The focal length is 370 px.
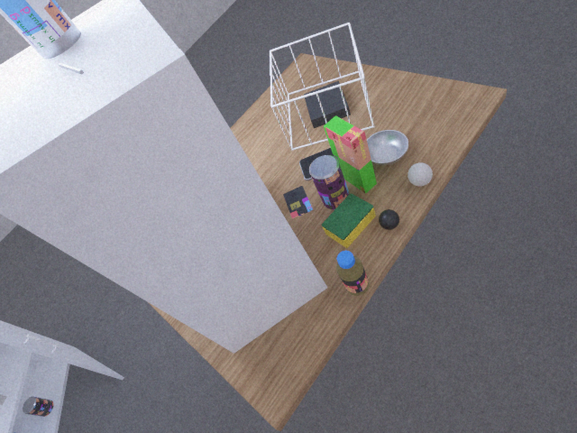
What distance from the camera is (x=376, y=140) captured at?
925mm

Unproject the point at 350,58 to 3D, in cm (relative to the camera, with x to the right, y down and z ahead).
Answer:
(43.3, -110.9, 262.8)

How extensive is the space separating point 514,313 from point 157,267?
1.406 meters

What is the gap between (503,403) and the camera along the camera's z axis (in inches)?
50.22

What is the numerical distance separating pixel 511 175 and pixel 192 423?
5.886 feet

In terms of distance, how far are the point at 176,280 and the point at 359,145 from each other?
0.442m

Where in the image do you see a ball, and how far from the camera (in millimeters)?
(420, 174), 793 millimeters

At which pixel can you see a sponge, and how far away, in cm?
(349, 220), 79.4 cm

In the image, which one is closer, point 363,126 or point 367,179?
point 367,179

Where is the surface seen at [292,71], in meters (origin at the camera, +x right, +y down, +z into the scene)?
(0.013, -0.477, 1.236)

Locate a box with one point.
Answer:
[351, 152]

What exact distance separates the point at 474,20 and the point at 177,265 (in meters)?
2.682

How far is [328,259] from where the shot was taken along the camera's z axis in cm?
80.6

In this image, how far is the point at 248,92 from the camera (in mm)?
2809

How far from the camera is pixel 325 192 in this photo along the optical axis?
81.7 cm

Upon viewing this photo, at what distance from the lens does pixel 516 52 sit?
7.024 ft

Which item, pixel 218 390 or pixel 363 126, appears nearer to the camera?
pixel 363 126

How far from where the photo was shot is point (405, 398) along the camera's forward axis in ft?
4.527

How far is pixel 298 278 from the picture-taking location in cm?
69.3

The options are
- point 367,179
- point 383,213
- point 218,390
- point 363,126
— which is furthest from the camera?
point 218,390
